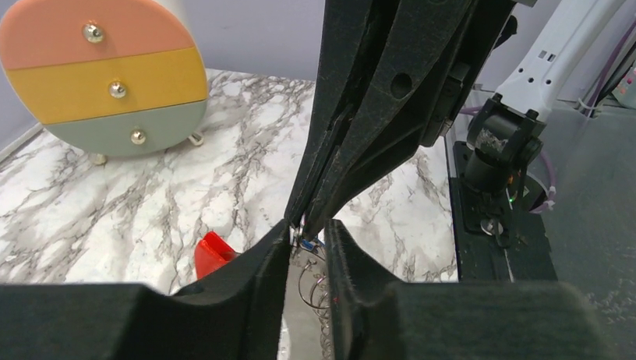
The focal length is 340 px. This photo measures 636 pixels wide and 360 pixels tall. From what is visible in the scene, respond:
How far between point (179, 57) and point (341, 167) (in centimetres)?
40.4

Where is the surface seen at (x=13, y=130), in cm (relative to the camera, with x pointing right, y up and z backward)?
(-52.7, 8.6, -59.0)

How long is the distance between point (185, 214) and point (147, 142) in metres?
0.138

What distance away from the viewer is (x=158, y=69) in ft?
1.506

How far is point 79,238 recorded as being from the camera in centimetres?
44.8

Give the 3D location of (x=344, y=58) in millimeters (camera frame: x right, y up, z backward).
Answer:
(10, 47, -131)

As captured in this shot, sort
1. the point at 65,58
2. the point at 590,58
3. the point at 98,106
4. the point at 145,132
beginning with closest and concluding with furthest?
the point at 65,58, the point at 98,106, the point at 145,132, the point at 590,58

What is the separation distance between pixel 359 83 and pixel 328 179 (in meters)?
0.042

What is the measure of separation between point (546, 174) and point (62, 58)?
71.7 centimetres

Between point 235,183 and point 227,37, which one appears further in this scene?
point 227,37

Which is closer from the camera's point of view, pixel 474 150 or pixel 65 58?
pixel 65 58

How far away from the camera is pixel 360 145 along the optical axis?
0.138m

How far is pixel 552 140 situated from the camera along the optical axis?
2.008 ft

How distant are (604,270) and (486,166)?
0.644 ft

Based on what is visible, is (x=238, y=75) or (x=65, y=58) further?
(x=238, y=75)

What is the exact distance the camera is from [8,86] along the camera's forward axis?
57.3 cm

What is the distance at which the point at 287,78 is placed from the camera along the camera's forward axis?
31.52 inches

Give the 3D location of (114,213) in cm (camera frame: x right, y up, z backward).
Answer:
(-28.6, -4.7, -47.8)

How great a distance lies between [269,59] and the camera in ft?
2.551

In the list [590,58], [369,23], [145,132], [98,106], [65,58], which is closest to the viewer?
[369,23]

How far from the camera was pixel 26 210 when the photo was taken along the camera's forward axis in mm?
478

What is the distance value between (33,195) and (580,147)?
90.3 centimetres

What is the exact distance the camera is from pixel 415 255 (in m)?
0.440
